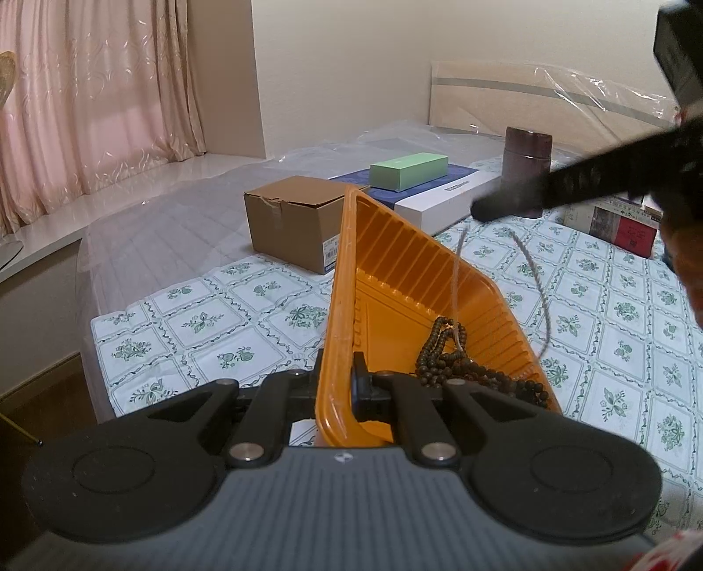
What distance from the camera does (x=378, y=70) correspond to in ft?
4.741

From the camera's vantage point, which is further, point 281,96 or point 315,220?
point 281,96

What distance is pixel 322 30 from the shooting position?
1.140 m

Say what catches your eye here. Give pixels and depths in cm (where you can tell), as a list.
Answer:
- patterned cloth (220,316): 37.9 cm
- orange tray (396,246): 32.5 cm
- thin chain (539,283)

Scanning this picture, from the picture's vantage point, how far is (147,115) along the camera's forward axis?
137.2 centimetres

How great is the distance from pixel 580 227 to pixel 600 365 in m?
0.411

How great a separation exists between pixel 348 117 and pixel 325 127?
155 millimetres

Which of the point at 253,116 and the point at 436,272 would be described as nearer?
the point at 436,272

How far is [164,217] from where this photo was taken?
0.733 m

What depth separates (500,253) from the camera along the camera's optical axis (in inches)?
19.30

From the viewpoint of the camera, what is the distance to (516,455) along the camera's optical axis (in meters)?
0.052

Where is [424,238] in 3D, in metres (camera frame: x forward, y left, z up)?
(0.326, -0.082, 0.041)

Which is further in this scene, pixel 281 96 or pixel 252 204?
pixel 281 96

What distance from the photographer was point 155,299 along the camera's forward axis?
40.6 cm

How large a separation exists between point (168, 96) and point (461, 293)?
69.88 inches

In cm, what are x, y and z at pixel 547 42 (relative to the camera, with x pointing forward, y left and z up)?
(115.5, -110.2, 127.5)

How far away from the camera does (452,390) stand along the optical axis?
3.36 inches

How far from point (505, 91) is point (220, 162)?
1.571 metres
